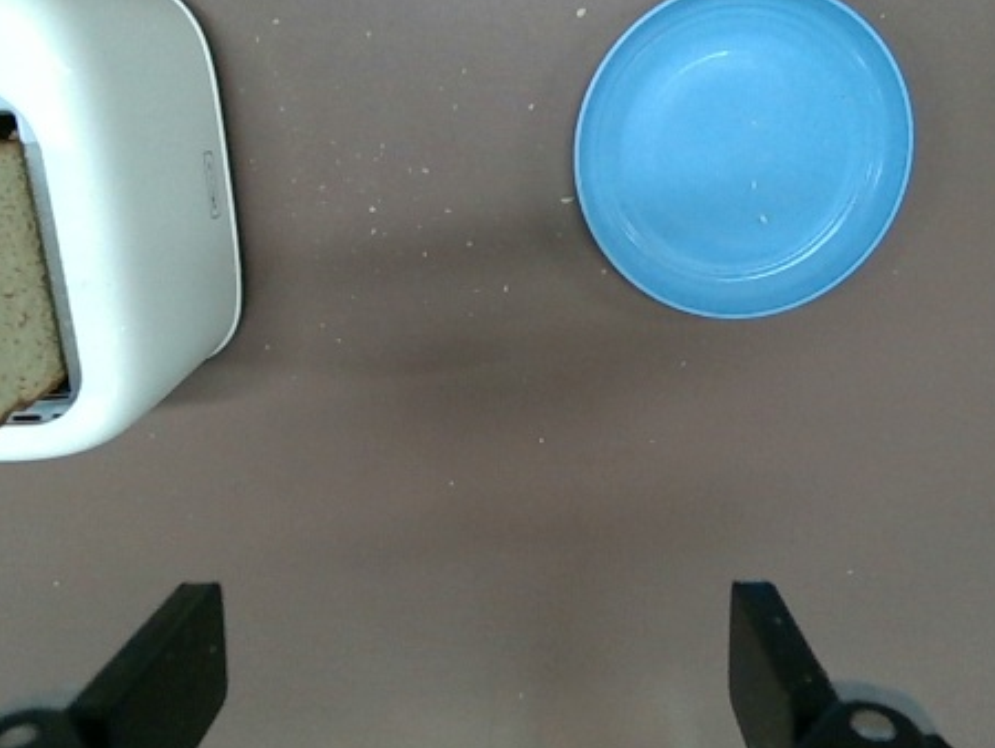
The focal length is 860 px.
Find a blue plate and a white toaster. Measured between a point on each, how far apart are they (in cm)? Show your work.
Blue plate: at (744, 144), depth ≈ 51.6 cm
White toaster: at (131, 178), depth ≈ 38.8 cm
Offset across the image ≈ 31.1 cm
Depth offset = 51.6 - 38.8 = 12.8 cm
Distance = √(offset across the image² + depth offset²) = √(31.1² + 12.8²) = 33.6 cm
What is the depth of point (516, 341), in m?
0.553
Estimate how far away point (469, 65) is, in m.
0.506
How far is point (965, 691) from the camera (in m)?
0.629
